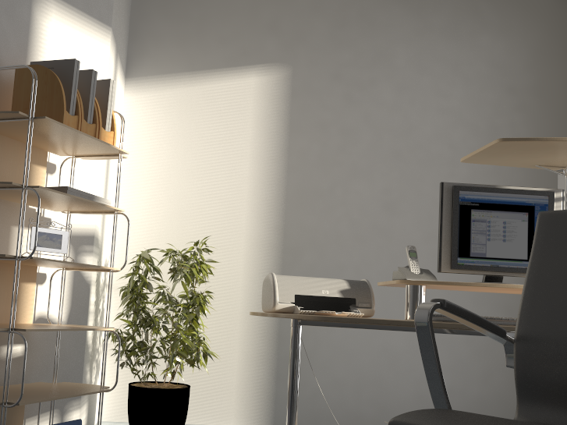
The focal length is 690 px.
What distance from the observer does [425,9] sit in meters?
4.71

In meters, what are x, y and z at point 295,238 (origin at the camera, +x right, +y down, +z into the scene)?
(0.07, 0.16, 4.38)

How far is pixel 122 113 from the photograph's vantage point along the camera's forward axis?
4330 mm

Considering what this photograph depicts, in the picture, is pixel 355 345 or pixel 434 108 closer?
pixel 355 345

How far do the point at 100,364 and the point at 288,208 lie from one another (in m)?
1.48

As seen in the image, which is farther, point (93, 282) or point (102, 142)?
point (93, 282)

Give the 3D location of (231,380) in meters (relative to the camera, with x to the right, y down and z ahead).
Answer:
(-0.32, 1.03, 4.20)

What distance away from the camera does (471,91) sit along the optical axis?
468 centimetres

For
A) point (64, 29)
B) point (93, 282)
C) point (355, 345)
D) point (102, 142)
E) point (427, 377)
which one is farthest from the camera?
point (355, 345)

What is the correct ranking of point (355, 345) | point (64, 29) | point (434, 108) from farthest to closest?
point (434, 108), point (355, 345), point (64, 29)

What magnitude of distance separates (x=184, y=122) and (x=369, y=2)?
1.48 m

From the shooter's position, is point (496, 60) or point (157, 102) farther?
point (496, 60)

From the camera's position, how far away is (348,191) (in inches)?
176

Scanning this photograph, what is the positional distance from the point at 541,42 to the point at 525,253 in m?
2.48

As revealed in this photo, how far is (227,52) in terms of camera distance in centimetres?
448

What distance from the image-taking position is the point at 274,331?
428 centimetres

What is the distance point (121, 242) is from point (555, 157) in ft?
8.28

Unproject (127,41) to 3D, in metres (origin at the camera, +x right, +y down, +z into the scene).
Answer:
(-0.98, -1.07, 4.36)

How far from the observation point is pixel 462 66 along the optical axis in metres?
4.69

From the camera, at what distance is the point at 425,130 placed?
4598 millimetres

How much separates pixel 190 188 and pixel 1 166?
1.70 meters

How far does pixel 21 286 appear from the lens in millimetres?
2821

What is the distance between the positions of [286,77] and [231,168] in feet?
2.30
